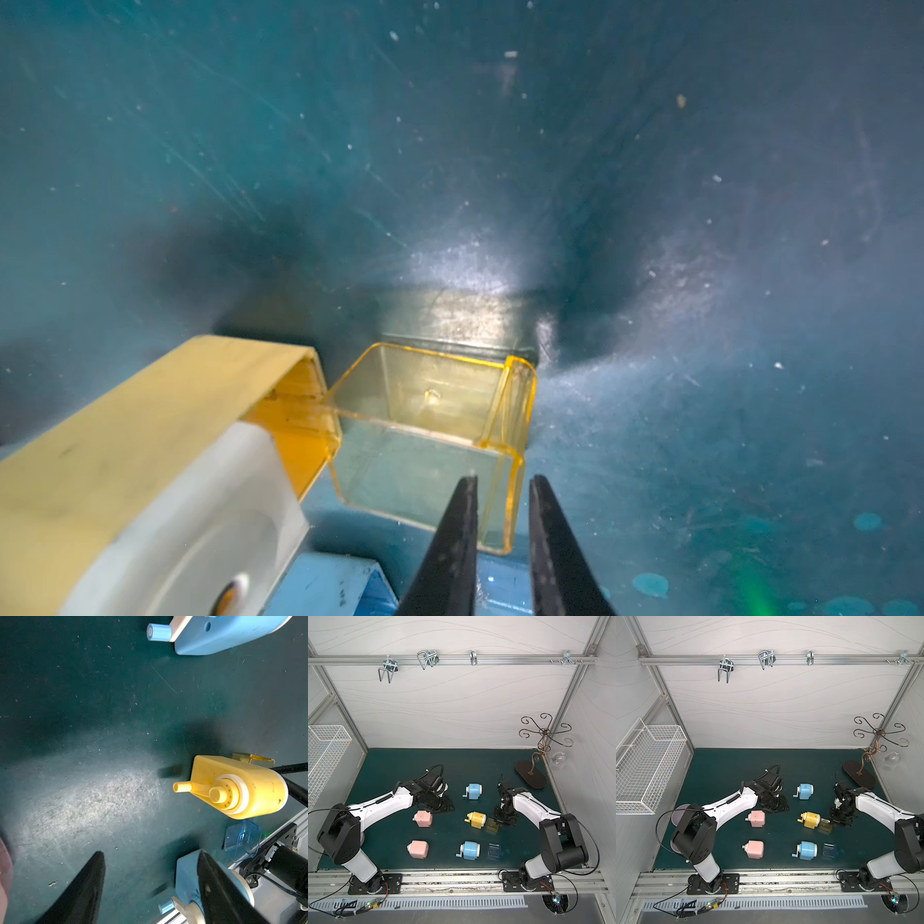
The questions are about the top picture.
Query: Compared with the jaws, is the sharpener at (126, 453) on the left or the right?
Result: left
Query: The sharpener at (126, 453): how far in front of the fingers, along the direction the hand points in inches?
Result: 0.2
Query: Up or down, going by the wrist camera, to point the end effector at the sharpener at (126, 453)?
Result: up
